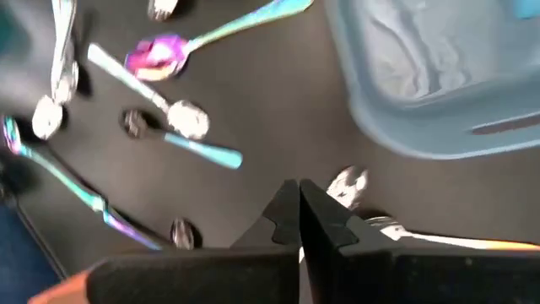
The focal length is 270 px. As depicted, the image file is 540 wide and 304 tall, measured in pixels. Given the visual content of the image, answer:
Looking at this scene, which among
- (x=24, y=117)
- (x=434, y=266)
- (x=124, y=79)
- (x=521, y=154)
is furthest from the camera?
(x=24, y=117)

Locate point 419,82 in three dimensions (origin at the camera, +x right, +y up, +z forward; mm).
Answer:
(137, 64, 248)

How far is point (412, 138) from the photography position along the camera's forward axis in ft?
0.85

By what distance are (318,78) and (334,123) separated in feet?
0.15

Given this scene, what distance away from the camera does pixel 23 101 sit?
37.8 centimetres

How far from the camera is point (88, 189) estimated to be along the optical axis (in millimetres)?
378

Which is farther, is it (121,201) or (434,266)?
(121,201)

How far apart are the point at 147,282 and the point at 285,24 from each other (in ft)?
0.90

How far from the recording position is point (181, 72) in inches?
12.10

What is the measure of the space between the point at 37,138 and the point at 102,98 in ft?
0.44

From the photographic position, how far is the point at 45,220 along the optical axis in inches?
16.24

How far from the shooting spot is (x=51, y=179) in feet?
1.29

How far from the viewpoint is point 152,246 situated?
0.36m

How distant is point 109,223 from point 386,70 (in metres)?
0.39

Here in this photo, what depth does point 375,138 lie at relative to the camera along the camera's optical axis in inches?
10.54

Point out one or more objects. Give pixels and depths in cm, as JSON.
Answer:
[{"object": "silver spoon bowl", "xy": [348, 183], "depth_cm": 28.3}]

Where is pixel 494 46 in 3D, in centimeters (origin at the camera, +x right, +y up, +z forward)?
(18.9, 8.9, 22.7)

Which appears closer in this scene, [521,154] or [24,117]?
[521,154]
